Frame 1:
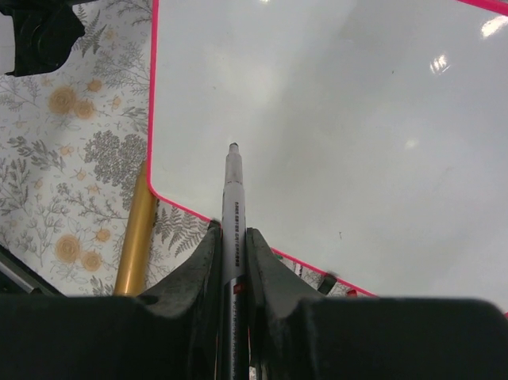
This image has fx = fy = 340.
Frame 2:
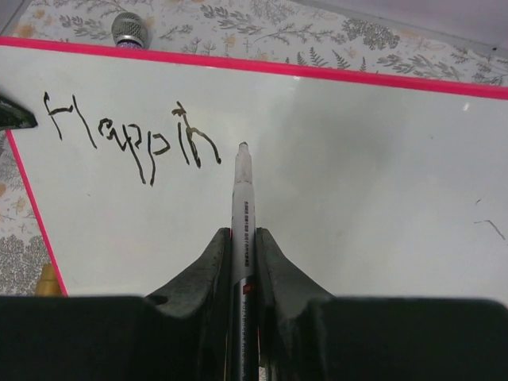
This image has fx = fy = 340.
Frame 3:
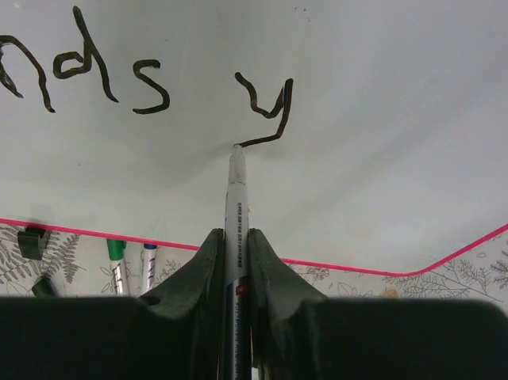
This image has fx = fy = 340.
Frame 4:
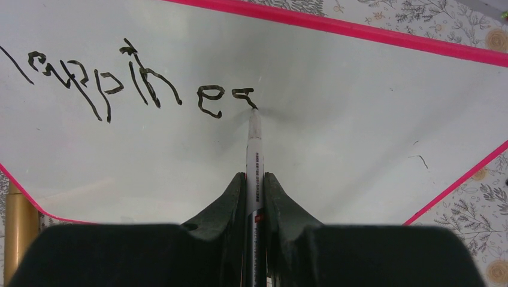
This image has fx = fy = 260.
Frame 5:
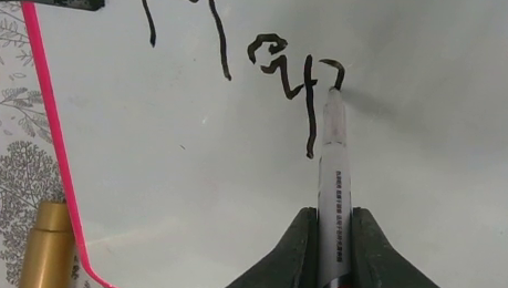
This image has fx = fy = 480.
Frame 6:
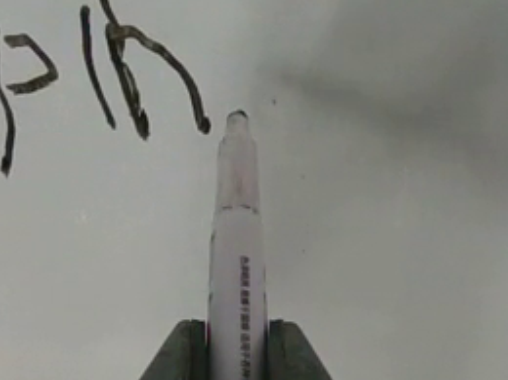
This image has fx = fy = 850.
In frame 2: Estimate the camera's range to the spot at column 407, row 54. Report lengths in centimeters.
46.9 cm

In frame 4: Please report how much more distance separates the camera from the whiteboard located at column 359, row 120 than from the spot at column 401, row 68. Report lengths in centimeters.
2.9 cm

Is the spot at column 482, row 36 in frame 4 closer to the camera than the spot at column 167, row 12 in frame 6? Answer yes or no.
No

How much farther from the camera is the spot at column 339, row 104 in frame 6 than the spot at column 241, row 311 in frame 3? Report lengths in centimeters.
9.0 cm

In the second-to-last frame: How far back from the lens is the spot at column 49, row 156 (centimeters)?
39.3 cm

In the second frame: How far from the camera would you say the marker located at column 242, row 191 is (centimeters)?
15.2 cm

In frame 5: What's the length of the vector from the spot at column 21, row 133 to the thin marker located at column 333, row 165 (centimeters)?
32.1 cm

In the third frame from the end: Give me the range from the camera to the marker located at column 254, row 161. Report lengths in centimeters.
14.1 cm

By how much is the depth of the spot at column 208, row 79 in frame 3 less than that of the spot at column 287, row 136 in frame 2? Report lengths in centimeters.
8.4 cm

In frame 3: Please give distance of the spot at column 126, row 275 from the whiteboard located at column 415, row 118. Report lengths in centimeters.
23.8 cm

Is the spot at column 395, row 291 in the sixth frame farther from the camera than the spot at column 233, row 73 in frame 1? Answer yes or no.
No

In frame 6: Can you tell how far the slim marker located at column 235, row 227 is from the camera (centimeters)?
15.1 cm

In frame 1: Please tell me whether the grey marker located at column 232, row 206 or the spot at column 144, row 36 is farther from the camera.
The spot at column 144, row 36

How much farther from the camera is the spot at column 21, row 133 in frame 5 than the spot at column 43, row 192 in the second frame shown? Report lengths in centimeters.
9.2 cm

